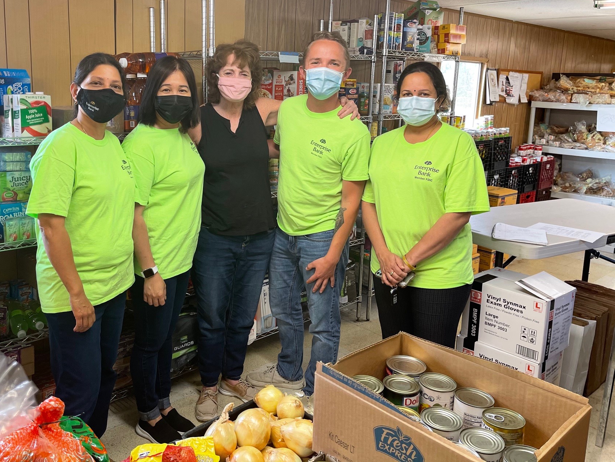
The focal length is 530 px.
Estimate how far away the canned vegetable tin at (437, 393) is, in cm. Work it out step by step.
Opposite edges: (429, 372), (429, 407)
True size ≈ 7.7 cm
Size in the image = 407 - 372 = 35 px
Distance = focal length * true size / size in the image = 530 * 7.7 / 35 = 116.6 cm
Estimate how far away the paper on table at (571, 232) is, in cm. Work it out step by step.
Opposite edges: (529, 226), (599, 238)
True size ≈ 33.1 cm
Size in the image = sqrt((599 - 529)^2 + (238 - 226)^2) = 71 px
Distance = focal length * true size / size in the image = 530 * 33.1 / 71 = 247.1 cm
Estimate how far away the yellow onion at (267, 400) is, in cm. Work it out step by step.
Opposite edges: (254, 395), (276, 408)
True size ≈ 6.1 cm
Size in the image = sqrt((276 - 254)^2 + (408 - 395)^2) = 26 px
Distance = focal length * true size / size in the image = 530 * 6.1 / 26 = 124.3 cm
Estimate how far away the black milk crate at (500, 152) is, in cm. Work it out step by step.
Opposite edges: (502, 136), (501, 168)
True size ≈ 32.0 cm
Size in the image = sqrt((502 - 501)^2 + (168 - 136)^2) = 32 px
Distance = focal length * true size / size in the image = 530 * 32.0 / 32 = 530.0 cm
